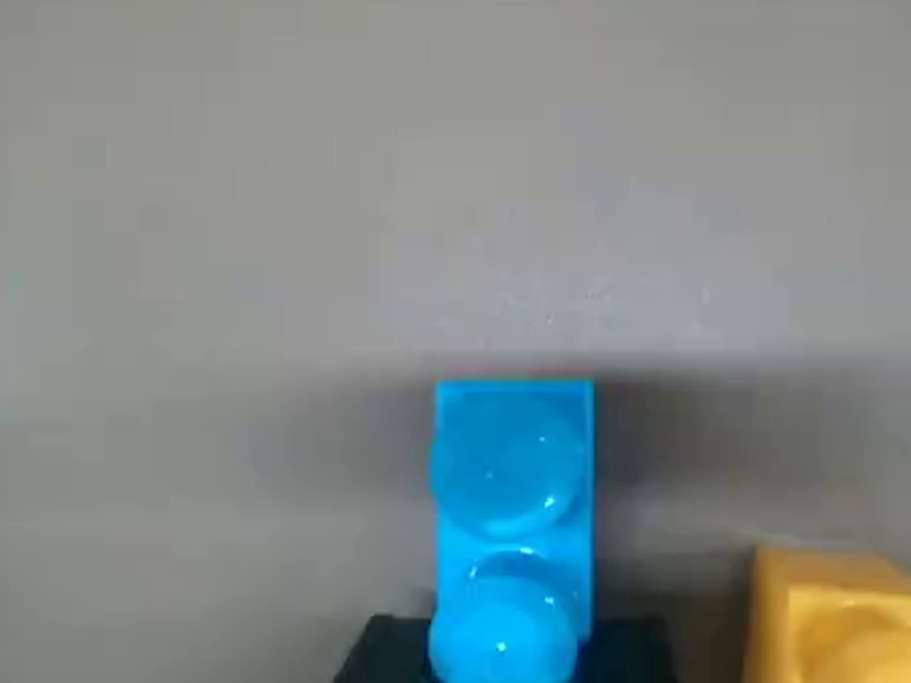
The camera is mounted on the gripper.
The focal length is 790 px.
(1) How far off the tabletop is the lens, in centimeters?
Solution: around 19.0 cm
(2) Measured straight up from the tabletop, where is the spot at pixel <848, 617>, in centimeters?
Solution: around 3.9 cm
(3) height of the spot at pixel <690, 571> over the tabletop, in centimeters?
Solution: around 0.0 cm
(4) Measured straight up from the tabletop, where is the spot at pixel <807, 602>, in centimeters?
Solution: around 3.5 cm
